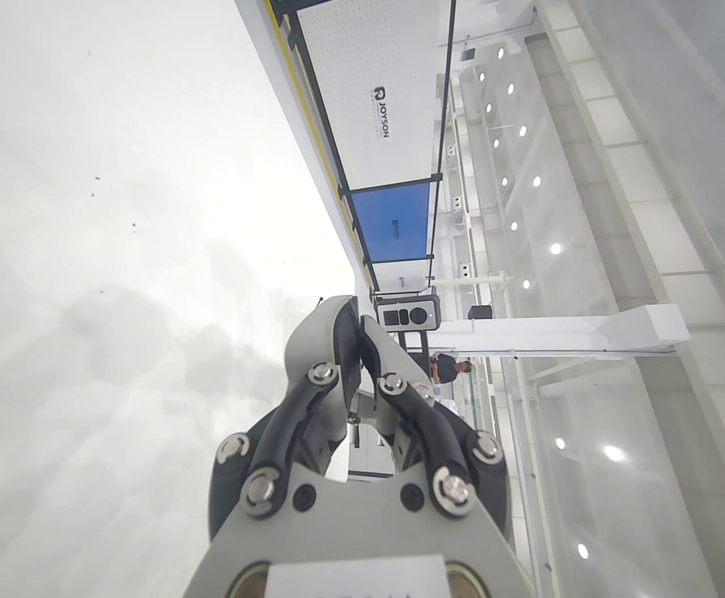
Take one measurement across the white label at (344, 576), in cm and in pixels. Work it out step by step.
Actual span ≈ 3.2 cm
Opposite edges: (268, 576), (446, 576)
Span in pixels = 446 − 268 = 178 px
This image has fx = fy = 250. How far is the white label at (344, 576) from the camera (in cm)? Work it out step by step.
Depth = focal length × actual span / span in pixels = 250 × 3.2 / 178 = 4.5 cm
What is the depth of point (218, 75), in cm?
25.3
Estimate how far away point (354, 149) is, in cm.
220.3
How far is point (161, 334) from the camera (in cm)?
18.8
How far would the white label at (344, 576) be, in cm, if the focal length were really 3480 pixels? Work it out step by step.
Depth = focal length × actual span / span in pixels = 3480 × 3.2 / 178 = 62.6 cm
